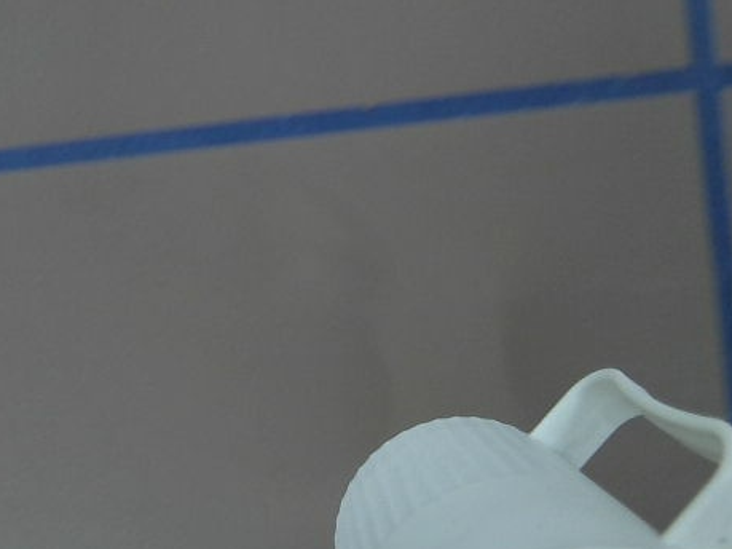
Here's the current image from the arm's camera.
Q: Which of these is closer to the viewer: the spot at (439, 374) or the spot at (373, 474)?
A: the spot at (373, 474)
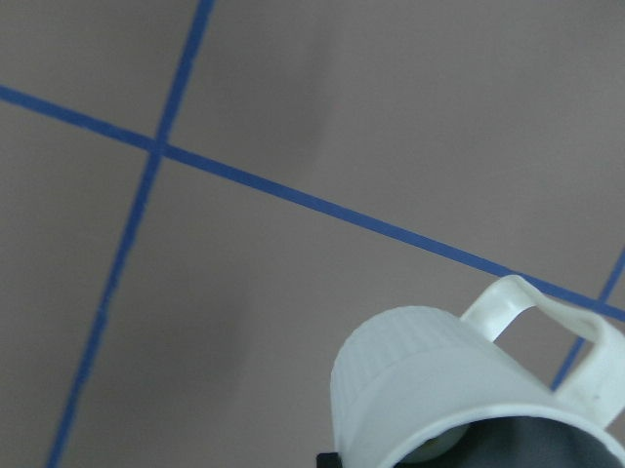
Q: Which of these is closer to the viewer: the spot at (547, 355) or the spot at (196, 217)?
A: the spot at (196, 217)
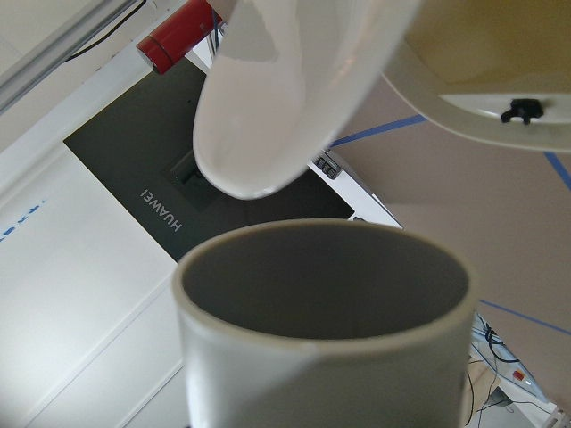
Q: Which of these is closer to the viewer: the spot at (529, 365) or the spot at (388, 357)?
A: the spot at (388, 357)
